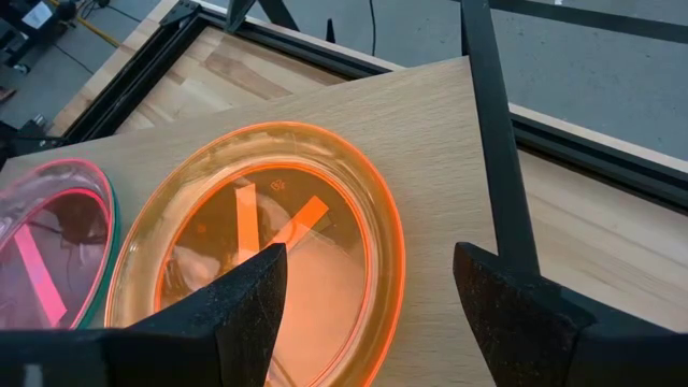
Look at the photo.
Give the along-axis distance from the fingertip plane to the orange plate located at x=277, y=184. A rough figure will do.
9 centimetres

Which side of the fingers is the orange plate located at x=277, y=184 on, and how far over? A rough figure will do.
Left 5 centimetres

